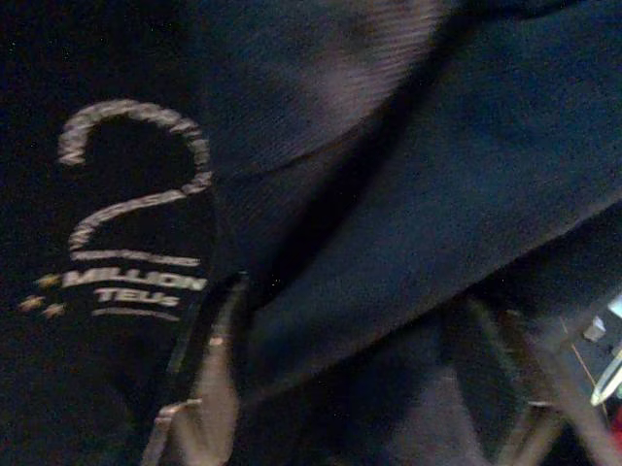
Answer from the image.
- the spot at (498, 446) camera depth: 70 mm.
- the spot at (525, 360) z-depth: 71 mm.
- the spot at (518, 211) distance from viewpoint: 73 mm.
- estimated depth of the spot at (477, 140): 80 mm.
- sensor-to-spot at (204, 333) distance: 79 mm.
